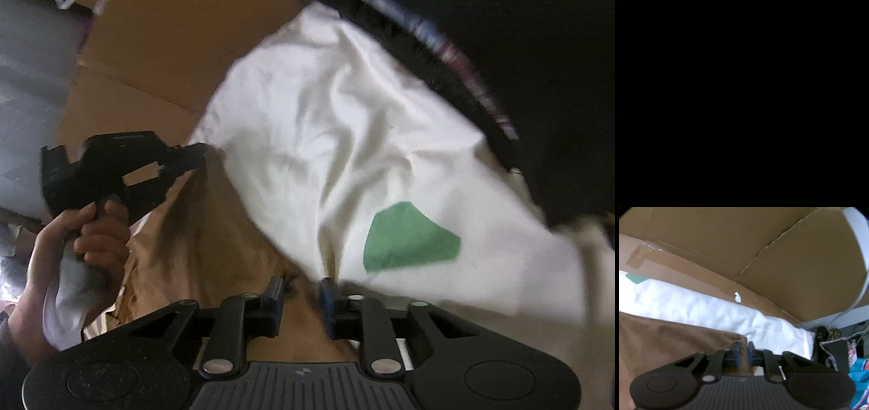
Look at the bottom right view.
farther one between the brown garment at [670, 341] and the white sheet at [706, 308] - The white sheet
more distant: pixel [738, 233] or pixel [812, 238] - Pixel [738, 233]
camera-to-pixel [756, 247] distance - 6.3 inches
